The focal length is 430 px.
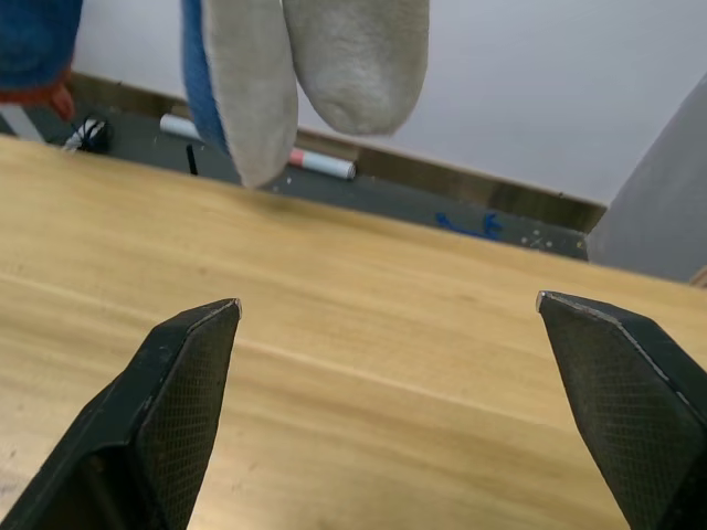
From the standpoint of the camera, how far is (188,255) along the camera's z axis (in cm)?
27.3

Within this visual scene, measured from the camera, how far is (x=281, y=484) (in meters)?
0.192

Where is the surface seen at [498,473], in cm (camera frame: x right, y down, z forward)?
(6.7, 9.8, 19.7)

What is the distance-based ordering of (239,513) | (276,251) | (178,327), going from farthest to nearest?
(276,251) > (239,513) > (178,327)

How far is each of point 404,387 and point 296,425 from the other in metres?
0.058

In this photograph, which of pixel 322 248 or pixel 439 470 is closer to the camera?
pixel 439 470

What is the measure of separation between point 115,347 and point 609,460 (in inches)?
9.19

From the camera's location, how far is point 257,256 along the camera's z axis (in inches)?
10.80

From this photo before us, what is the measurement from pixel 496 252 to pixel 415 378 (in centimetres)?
10.5

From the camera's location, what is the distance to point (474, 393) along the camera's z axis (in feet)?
0.724

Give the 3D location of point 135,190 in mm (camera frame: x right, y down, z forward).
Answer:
(-156, -50, 308)

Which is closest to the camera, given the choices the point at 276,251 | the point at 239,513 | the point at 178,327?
the point at 178,327

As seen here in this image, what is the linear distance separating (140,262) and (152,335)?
0.709 feet

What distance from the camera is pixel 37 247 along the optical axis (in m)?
0.271

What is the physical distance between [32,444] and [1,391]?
3.7cm

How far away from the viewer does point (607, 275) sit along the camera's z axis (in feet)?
0.876

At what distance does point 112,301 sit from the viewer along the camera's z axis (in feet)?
0.816

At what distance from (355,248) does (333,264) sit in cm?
1.9

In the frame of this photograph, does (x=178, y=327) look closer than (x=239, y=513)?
Yes

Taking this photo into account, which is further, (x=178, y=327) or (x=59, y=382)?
(x=59, y=382)

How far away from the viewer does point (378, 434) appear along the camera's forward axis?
0.207m

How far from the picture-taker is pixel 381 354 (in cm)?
23.5

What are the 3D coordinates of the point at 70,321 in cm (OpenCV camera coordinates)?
(-15.9, 3.4, 23.9)
